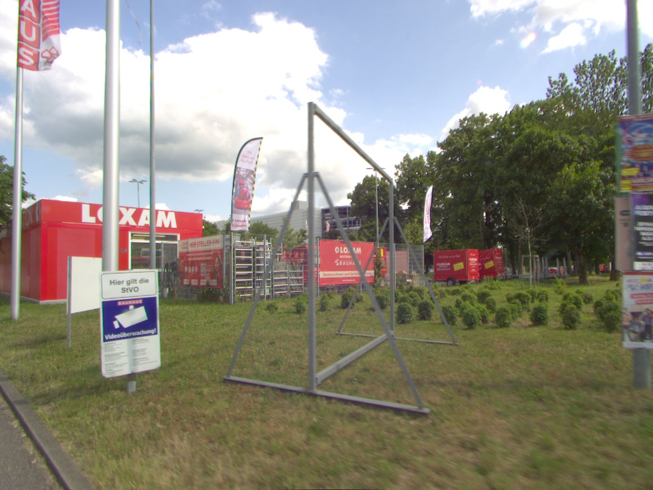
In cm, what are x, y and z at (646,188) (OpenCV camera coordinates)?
(357, -60, 445)

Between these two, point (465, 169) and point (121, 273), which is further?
point (465, 169)

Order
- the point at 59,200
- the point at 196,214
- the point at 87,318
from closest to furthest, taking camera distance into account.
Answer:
the point at 87,318 < the point at 59,200 < the point at 196,214

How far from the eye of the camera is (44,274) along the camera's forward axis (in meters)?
14.2

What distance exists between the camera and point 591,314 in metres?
10.5

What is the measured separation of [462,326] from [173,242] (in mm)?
12888

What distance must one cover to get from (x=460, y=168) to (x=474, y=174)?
18.4ft

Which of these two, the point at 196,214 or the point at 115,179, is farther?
the point at 196,214

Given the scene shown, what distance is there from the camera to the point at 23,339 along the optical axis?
26.7ft

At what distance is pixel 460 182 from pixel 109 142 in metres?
53.5

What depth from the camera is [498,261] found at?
27600 millimetres

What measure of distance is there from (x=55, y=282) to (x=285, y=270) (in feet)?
26.9

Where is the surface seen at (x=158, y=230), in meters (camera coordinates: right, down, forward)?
(-7.08, -0.56, 17.04)

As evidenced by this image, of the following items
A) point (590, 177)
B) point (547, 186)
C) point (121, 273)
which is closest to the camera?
point (121, 273)

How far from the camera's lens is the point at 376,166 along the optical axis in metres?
6.64

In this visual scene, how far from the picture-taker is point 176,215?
57.8ft

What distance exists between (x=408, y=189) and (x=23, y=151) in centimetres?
6747

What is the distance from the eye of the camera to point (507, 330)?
828 cm

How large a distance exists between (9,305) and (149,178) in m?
6.13

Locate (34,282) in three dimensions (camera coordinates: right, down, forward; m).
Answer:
(-11.01, 1.38, 15.19)

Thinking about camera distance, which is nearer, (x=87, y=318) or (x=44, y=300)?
(x=87, y=318)

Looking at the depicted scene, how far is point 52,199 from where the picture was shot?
47.3 ft

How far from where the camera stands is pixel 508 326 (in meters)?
8.69
